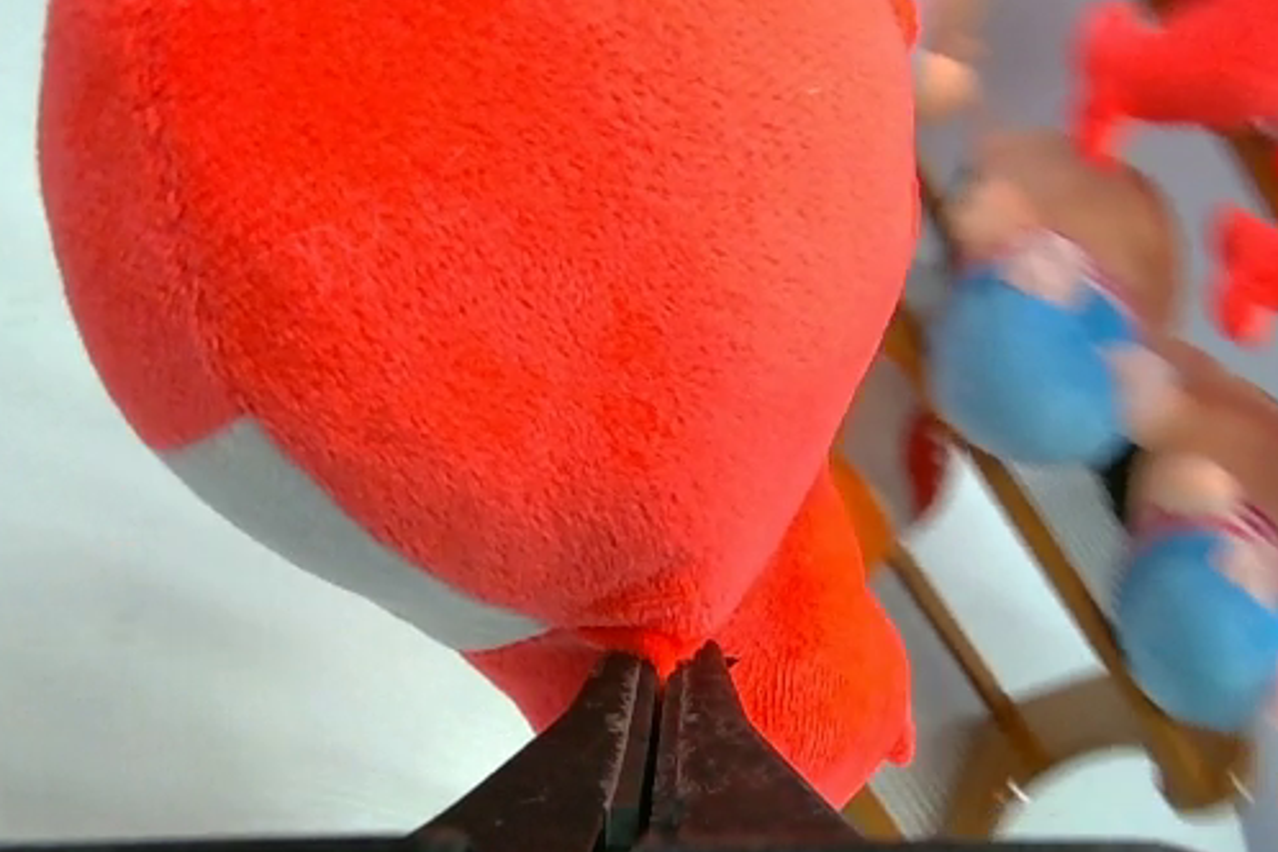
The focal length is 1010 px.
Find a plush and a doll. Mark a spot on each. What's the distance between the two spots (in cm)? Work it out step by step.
Plush: at (486, 232), depth ≈ 10.5 cm
Doll: at (1045, 370), depth ≈ 36.2 cm
Offset in the image plane ≈ 14.8 cm
Depth offset = 36.2 - 10.5 = 25.7 cm
Distance = √(offset in the image plane² + depth offset²) = √(14.8² + 25.7²) = 29.7 cm
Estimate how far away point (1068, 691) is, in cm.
58.4
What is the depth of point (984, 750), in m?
0.592
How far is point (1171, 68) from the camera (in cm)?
32.1
